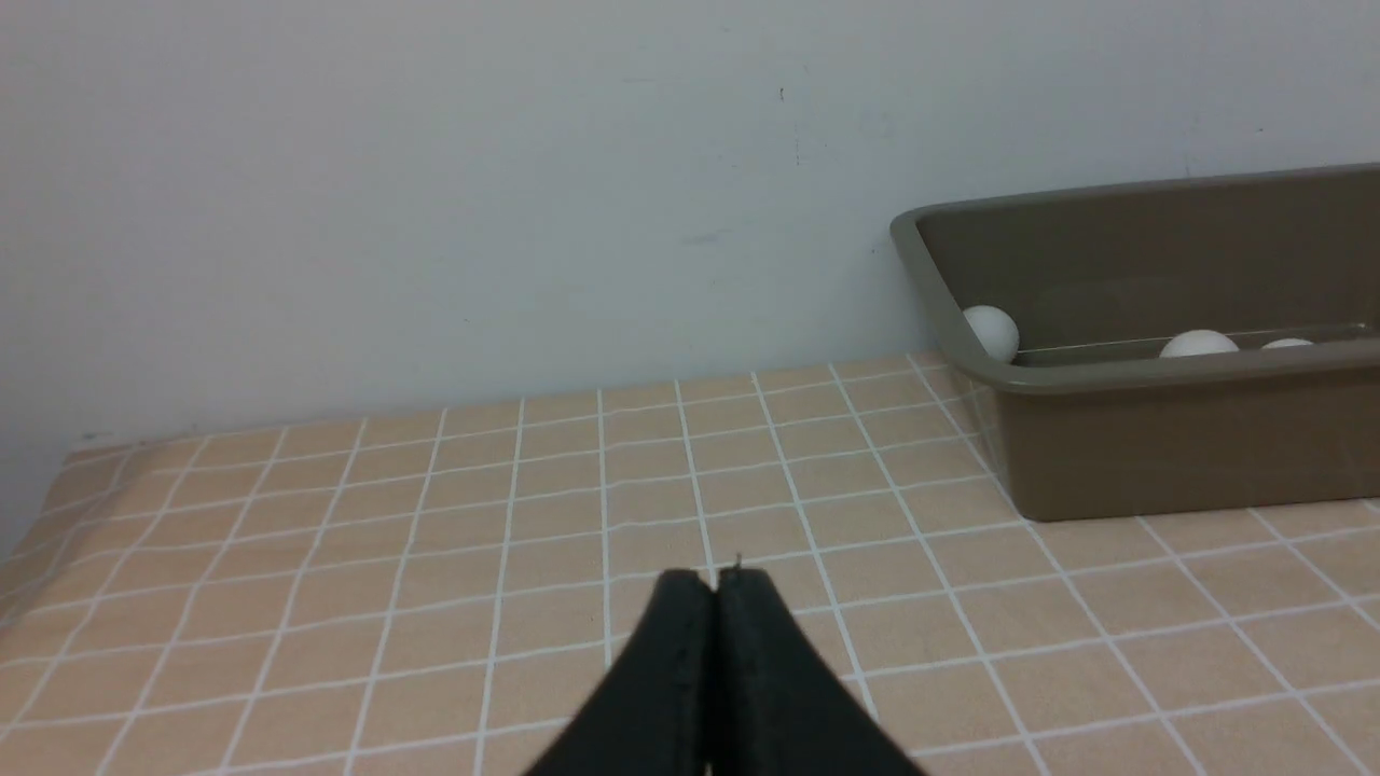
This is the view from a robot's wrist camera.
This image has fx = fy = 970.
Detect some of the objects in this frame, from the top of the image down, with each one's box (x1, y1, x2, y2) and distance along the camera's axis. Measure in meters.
brown open box: [892, 165, 1380, 521], 0.493 m
white ball: [964, 305, 1019, 363], 0.531 m
white ball: [1160, 330, 1239, 358], 0.492 m

